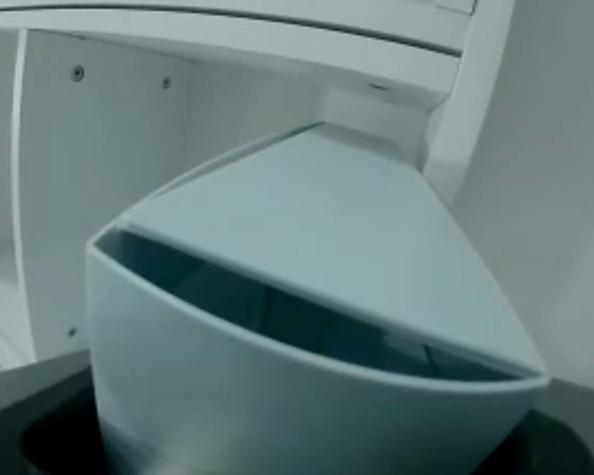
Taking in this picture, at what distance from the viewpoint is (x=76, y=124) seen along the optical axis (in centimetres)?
27.9

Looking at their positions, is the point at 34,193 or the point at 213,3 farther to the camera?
the point at 34,193

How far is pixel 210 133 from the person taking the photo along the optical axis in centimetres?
43.8

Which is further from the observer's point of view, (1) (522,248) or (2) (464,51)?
(1) (522,248)

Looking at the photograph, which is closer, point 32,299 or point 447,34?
point 447,34

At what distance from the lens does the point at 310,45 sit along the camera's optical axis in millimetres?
142

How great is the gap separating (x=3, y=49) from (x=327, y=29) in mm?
561

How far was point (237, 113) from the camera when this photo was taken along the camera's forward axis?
0.415m

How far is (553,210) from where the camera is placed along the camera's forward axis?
31.0cm

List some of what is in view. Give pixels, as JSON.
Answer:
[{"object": "box file", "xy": [310, 354]}]

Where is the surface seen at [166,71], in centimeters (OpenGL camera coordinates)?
(-16.1, 20.4, -36.1)

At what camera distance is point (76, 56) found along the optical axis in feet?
0.800

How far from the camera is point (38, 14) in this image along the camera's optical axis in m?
0.193

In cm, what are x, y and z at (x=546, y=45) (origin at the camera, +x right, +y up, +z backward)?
(25.8, 18.3, -26.3)

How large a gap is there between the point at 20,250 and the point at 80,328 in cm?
15.8

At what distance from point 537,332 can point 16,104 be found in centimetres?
58.7

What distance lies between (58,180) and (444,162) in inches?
13.42

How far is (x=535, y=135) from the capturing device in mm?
296
